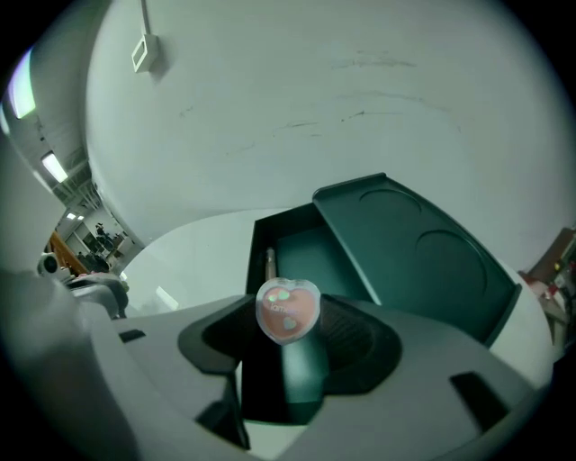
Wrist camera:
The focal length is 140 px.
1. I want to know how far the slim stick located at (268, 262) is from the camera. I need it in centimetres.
20.7 cm
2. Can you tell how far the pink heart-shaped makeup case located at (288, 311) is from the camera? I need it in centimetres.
9.2 cm
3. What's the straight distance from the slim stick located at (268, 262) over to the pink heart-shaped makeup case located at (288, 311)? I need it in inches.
4.7 in
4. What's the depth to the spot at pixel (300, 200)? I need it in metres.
0.317 m
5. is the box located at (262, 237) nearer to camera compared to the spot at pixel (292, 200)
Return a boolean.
true
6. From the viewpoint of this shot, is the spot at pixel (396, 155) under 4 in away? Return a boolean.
false
